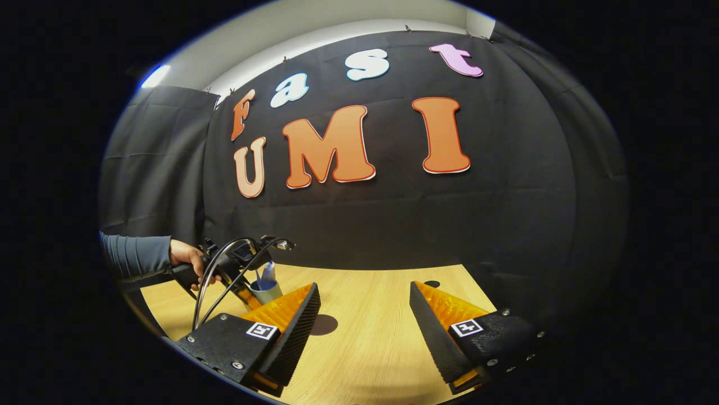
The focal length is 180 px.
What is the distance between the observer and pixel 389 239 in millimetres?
592

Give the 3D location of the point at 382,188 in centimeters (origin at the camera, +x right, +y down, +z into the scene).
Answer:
(7.0, -6.8, 56.8)

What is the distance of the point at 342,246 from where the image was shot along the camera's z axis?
65.0 centimetres

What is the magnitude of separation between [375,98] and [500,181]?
0.526 metres

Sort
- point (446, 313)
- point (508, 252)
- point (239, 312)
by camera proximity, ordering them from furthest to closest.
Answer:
1. point (508, 252)
2. point (239, 312)
3. point (446, 313)

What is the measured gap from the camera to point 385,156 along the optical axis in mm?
546

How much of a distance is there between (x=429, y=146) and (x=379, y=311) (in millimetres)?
531

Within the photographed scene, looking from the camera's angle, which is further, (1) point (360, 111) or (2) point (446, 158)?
(1) point (360, 111)

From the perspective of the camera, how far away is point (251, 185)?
774mm

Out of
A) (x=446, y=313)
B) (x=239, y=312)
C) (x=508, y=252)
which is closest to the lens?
(x=446, y=313)

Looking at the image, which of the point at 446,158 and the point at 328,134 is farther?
the point at 328,134

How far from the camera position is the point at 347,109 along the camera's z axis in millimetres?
559

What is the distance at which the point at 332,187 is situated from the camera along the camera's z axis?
0.624 m

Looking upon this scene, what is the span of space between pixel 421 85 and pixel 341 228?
659 millimetres

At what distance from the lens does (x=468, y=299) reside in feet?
1.039

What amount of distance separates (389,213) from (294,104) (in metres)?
0.667

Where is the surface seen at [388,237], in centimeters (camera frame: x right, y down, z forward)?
(9.4, 11.2, 59.0)

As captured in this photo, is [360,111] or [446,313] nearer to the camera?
[446,313]

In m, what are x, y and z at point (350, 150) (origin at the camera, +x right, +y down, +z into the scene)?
(-0.036, -0.216, 0.576)

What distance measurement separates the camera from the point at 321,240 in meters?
0.674

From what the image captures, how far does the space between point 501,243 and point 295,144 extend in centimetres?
87.4

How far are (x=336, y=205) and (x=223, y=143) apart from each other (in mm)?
972

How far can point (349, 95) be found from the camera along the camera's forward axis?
0.553 metres
